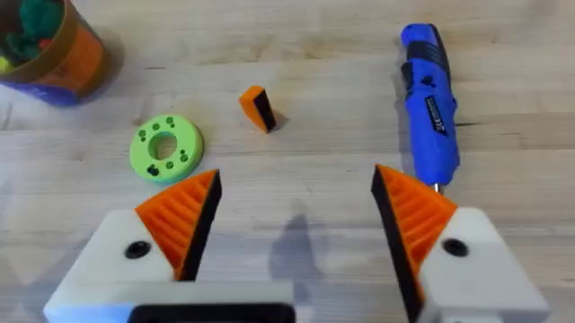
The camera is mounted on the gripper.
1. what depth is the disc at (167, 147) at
42.4 cm
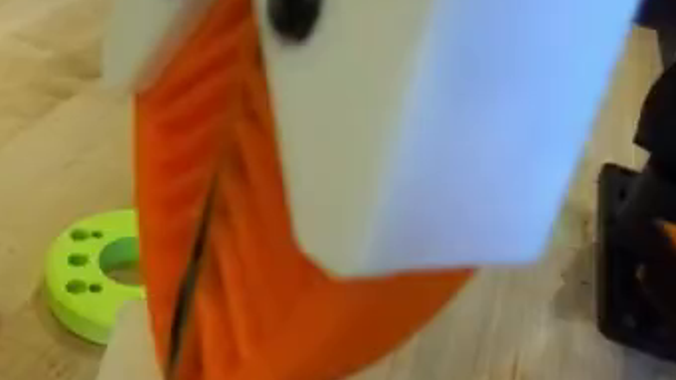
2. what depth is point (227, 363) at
12.7 cm
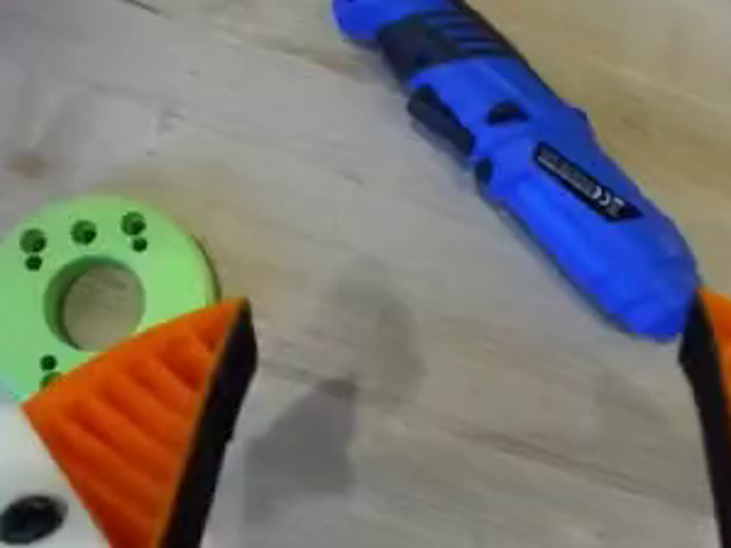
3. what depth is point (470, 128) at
36.9 cm
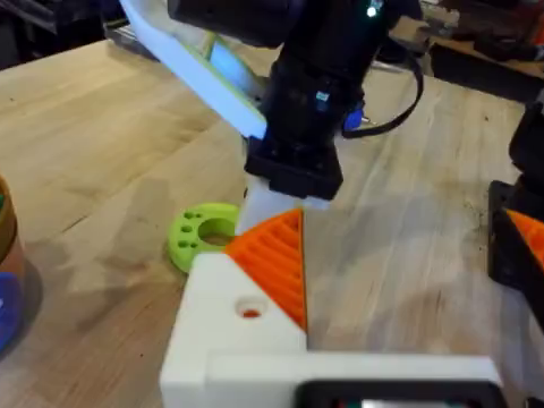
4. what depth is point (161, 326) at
32.1 cm
